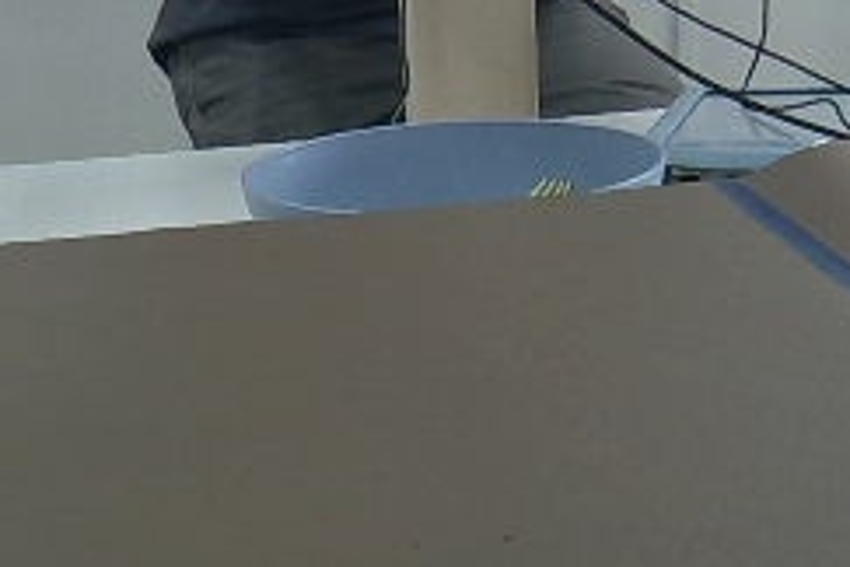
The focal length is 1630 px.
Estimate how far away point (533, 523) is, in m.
0.378
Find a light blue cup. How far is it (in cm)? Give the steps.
Pixel: (452, 162)
Edges: (241, 180), (660, 145)
Apparent size = √((660 - 241)² + (180 - 145)²) = 420 px
True size ≈ 19.9 cm
Depth = focal length × true size / apparent size = 1630 × 19.9 / 420 = 77.2 cm
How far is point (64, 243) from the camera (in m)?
0.642
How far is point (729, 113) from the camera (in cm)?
114.7
